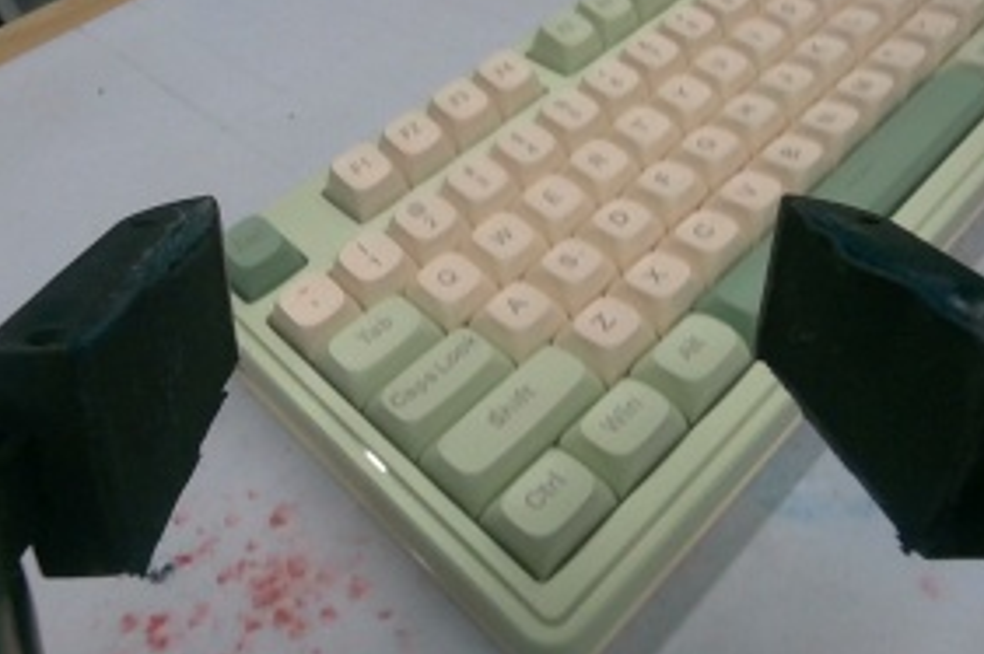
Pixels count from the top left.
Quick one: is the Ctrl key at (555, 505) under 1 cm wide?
No.
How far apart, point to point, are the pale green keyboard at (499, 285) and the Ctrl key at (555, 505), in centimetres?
The pale green keyboard at (499, 285) and the Ctrl key at (555, 505) are 6.2 cm apart.
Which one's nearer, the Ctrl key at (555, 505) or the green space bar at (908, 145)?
Of the Ctrl key at (555, 505) and the green space bar at (908, 145), the lower depth value goes to the Ctrl key.
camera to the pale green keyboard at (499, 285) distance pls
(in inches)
Seen from the camera, the pale green keyboard at (499, 285) lies at a depth of 7.5 in.
